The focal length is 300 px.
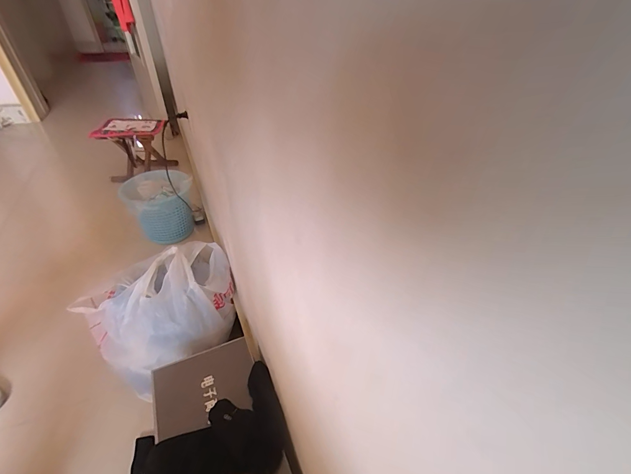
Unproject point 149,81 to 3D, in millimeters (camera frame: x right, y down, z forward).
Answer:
(-1094, -1025, 1983)

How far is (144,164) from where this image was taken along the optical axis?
1.682m

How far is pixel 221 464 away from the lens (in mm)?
496

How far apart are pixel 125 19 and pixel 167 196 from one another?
4.213 ft

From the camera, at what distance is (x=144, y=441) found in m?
0.703

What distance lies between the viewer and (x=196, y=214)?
1.317m

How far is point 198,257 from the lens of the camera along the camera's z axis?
89.7 centimetres

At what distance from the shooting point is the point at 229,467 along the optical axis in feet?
1.617

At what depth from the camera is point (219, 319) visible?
0.784 metres

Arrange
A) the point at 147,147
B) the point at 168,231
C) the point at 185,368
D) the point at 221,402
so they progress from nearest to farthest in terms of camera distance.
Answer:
the point at 221,402
the point at 185,368
the point at 168,231
the point at 147,147

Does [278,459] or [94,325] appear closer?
[278,459]

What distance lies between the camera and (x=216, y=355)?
635mm

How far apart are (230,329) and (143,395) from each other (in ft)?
0.876

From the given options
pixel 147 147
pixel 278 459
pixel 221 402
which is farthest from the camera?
pixel 147 147

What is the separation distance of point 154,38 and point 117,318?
1704mm

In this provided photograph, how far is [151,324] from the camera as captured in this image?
0.701m

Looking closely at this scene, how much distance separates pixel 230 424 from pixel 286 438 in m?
0.102

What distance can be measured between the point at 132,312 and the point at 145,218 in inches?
18.86

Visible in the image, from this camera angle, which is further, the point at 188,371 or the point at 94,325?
the point at 94,325

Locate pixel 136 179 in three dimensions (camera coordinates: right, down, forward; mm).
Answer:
(-706, -227, 1187)

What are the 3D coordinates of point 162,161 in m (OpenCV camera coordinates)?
(-0.859, -0.421, 1.684)

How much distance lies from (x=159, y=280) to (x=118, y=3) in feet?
5.676
